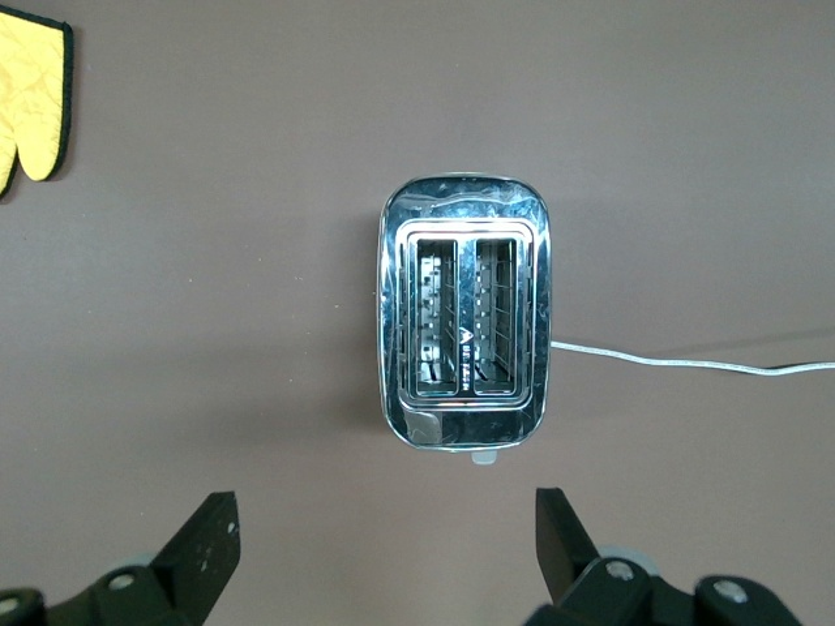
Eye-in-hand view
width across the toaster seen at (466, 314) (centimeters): 15.6
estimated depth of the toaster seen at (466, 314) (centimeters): 45.5
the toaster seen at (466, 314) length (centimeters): 24.7
